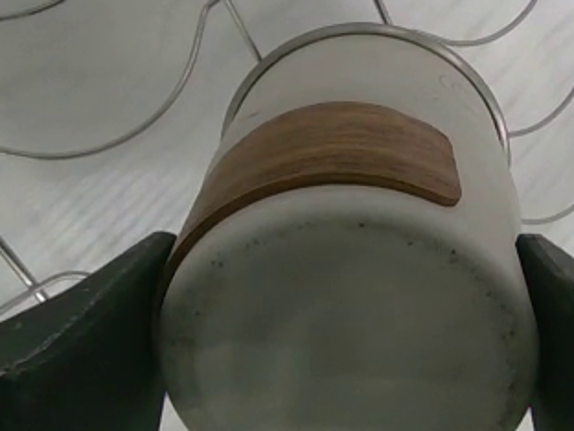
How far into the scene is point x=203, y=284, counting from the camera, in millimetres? 112
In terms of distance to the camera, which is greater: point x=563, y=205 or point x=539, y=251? point x=563, y=205
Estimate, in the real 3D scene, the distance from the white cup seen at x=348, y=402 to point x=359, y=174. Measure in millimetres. 37
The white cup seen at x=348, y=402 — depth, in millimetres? 119
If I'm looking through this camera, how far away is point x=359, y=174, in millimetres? 111
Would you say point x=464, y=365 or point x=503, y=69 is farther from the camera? point x=503, y=69
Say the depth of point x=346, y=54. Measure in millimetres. 156
